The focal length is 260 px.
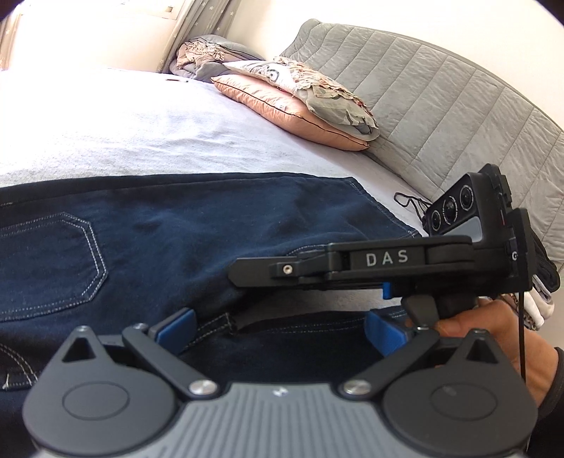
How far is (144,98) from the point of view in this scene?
56.9 cm

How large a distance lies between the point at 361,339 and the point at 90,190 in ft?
0.941

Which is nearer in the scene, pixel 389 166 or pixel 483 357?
pixel 483 357

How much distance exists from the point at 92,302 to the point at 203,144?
0.373 metres

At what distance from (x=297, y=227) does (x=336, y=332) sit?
145 millimetres

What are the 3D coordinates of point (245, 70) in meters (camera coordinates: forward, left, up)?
(0.907, 0.147, 0.738)

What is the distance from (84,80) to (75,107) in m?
0.396

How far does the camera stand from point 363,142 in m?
0.919

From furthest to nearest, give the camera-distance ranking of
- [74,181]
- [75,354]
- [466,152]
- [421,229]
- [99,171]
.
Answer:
[466,152] → [421,229] → [99,171] → [74,181] → [75,354]

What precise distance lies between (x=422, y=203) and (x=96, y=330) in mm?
862

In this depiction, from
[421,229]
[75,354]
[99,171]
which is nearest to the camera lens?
[75,354]

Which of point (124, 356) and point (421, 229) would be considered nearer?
point (124, 356)

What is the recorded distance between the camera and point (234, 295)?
171 mm

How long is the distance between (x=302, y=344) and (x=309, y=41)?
1668mm

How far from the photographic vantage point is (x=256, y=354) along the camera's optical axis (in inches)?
6.34

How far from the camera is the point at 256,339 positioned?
17.0 centimetres

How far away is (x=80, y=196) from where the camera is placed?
7.55 inches

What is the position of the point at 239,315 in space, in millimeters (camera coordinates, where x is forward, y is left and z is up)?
(190, 31, -50)

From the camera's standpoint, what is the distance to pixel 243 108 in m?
0.863

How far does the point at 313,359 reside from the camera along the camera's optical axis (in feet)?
0.583

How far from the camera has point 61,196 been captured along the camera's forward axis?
0.580 feet

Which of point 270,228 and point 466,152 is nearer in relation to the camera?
point 270,228

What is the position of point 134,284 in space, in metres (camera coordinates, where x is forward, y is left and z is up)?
(0.163, 0.102, -0.025)
